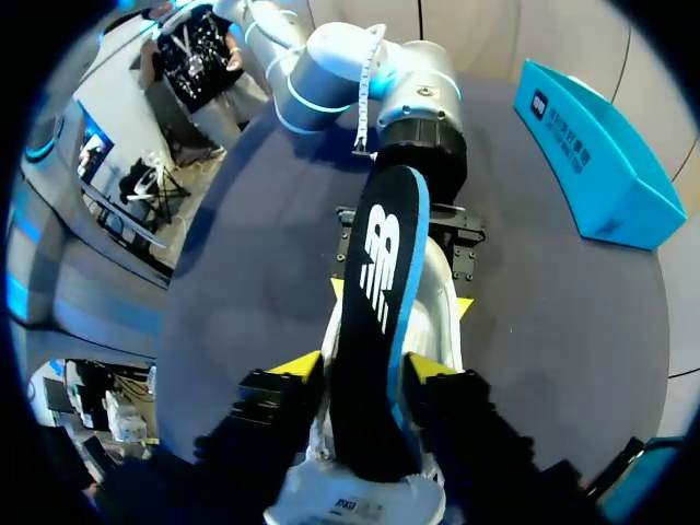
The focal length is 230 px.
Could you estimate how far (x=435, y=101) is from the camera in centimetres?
17.5

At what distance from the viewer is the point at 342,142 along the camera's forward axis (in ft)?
1.118

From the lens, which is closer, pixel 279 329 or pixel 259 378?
pixel 259 378

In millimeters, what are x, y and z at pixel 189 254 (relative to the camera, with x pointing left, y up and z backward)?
(288, 25, -299)

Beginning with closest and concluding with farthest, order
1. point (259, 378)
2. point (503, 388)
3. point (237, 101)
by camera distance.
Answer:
point (259, 378), point (503, 388), point (237, 101)

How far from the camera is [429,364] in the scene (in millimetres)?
99

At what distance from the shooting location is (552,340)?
185 millimetres

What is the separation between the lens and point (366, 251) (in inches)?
4.48

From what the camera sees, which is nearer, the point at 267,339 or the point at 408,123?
the point at 408,123

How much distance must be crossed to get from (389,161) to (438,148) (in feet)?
0.113

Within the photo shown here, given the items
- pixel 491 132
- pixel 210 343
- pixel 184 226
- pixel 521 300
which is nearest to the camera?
pixel 521 300

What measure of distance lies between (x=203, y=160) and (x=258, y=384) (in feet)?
8.871

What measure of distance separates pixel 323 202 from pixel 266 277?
0.121m

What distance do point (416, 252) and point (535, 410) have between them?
23.9 cm

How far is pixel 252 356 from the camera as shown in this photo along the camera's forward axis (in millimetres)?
226

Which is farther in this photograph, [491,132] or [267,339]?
[491,132]

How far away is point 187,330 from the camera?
0.813 feet

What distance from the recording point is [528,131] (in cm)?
31.6

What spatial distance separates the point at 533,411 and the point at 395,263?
0.777ft

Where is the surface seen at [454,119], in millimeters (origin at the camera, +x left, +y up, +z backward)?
(-89, 149, -182)

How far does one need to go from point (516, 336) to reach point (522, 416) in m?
0.091

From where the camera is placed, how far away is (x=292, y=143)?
36.2 cm

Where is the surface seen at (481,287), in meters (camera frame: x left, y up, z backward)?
(-0.124, -0.019, -0.223)
